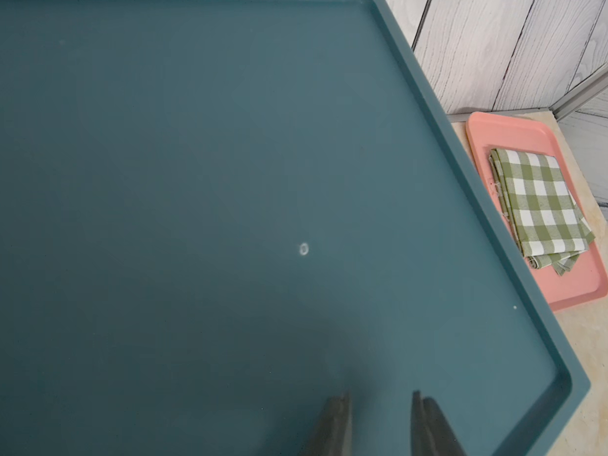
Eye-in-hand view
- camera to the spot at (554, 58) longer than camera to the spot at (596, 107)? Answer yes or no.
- no
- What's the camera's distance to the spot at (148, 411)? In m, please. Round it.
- 0.10 meters
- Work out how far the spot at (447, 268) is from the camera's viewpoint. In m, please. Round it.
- 0.13 meters
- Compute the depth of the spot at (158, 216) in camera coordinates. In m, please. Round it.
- 0.12 meters
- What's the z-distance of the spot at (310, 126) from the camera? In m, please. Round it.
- 0.14 meters
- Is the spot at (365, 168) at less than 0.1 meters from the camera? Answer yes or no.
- no
